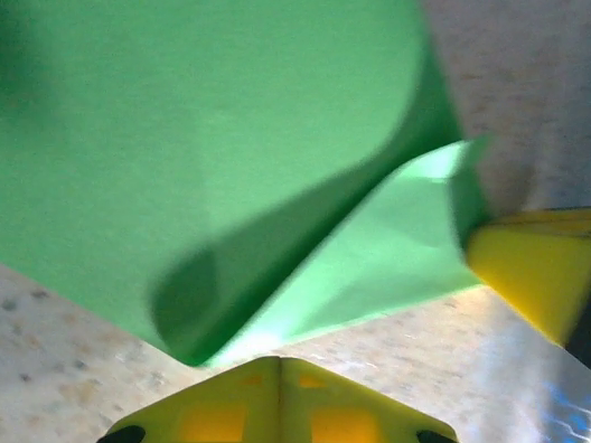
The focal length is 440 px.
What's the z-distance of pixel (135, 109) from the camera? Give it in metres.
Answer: The depth is 0.078 m.
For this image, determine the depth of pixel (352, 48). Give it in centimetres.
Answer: It's roughly 10.1 cm from the lens.
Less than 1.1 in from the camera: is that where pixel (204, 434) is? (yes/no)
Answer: no
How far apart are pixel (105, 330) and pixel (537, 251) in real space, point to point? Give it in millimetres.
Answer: Looks like 124 mm.
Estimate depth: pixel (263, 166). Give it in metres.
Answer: About 0.098 m from the camera.
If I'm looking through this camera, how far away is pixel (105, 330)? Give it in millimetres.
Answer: Maybe 89 mm.
